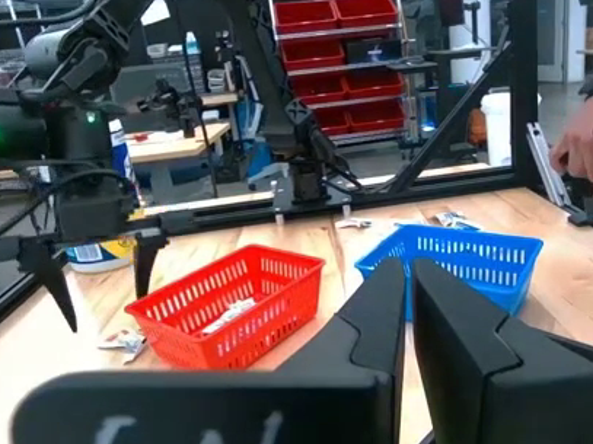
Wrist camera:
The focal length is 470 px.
Could you estimate how far the red basket near x=273, y=275 is from the camera? A rough figure will do. -> 50 cm or so.
Is the red basket near x=273, y=275 more than 40 cm in width? -> no
